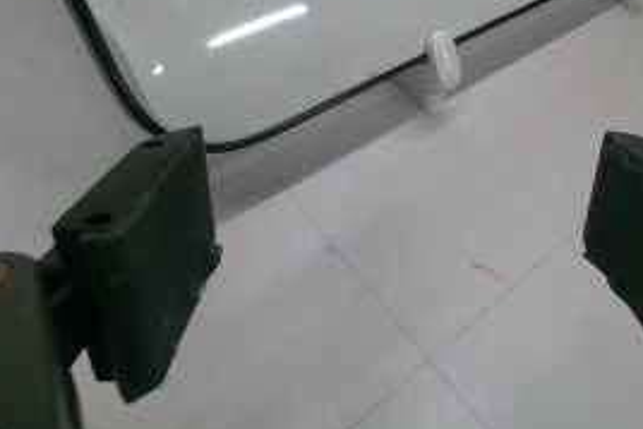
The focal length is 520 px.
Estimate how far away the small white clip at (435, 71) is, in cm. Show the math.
Physical span ≈ 2.8 cm
Endpoints: (413, 98), (455, 48)
Span in the image = √((455 − 413)² + (98 − 48)²) = 65 px
Depth = focal length × physical span ÷ span in the image = 520 × 2.8 ÷ 65 = 22.4 cm
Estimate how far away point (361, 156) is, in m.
0.206
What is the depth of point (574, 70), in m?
0.264
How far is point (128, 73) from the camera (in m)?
0.140
